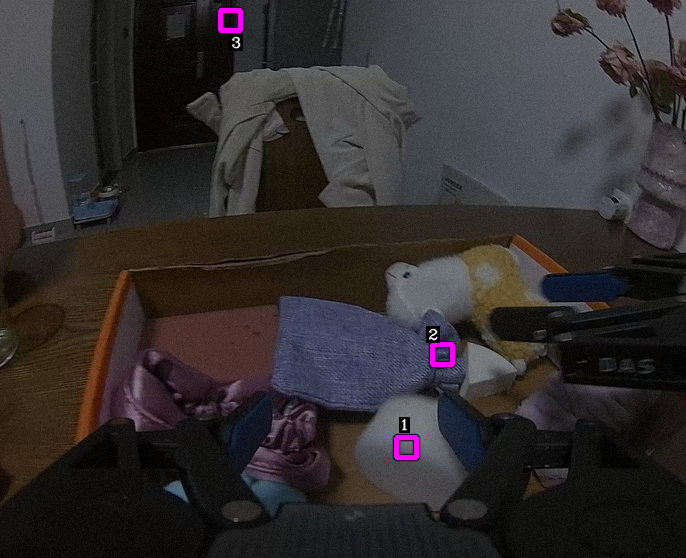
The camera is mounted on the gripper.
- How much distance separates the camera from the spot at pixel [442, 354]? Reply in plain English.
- The camera is 241 mm from the spot at pixel [442, 354].
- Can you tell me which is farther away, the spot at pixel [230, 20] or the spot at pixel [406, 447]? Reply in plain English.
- The spot at pixel [230, 20] sits farther back.
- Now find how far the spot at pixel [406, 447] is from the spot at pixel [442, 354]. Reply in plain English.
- They're about 98 mm apart.
